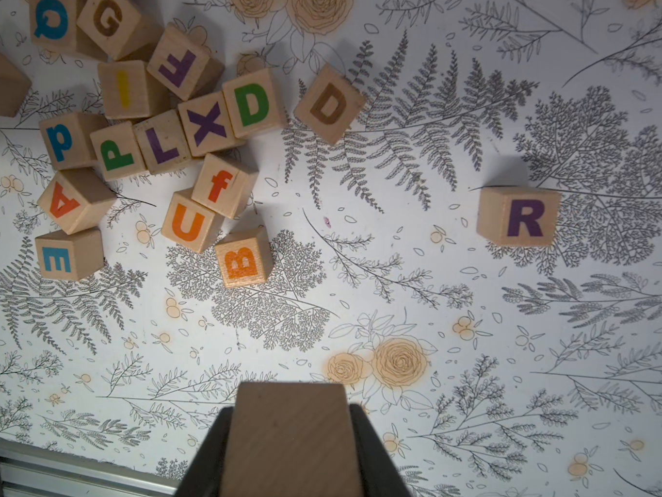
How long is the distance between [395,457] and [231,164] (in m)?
0.25

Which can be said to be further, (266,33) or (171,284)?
(171,284)

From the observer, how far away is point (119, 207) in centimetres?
22.3

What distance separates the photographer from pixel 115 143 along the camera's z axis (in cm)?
18.3

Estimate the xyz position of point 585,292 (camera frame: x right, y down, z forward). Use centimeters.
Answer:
(16.6, 2.7, 24.3)

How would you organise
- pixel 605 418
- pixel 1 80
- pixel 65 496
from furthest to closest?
pixel 65 496
pixel 605 418
pixel 1 80

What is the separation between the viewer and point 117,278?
237 mm

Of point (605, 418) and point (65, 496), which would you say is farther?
point (65, 496)

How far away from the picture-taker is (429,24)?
0.651 ft

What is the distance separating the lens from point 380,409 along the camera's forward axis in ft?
0.88

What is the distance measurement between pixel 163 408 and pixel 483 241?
0.28 meters

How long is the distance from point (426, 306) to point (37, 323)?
1.038 ft

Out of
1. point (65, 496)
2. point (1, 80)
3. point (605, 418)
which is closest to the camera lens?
point (1, 80)

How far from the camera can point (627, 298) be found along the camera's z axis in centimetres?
24.5

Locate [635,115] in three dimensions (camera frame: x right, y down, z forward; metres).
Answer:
(0.174, -0.073, 0.215)

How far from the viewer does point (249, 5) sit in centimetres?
19.2

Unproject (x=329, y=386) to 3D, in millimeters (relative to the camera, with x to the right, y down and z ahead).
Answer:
(-1, 34, 87)

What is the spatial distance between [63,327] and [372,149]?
0.28 metres

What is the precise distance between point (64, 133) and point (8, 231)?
11.4 cm

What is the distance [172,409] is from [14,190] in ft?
0.68

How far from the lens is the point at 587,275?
24.0 cm

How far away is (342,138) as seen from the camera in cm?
21.4

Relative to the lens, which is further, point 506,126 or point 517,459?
point 517,459
